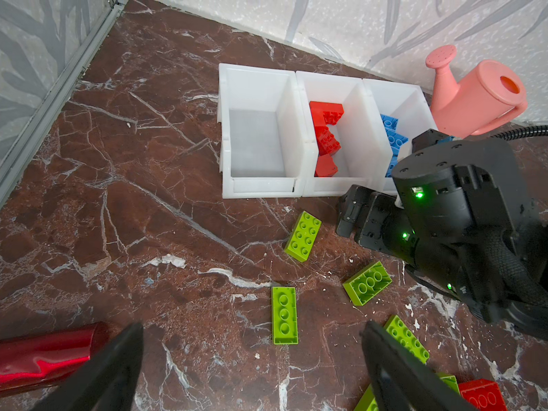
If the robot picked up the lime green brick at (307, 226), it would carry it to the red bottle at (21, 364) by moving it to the left in the frame.
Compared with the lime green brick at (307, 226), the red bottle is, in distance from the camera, closer.
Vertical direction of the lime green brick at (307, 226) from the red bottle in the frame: up
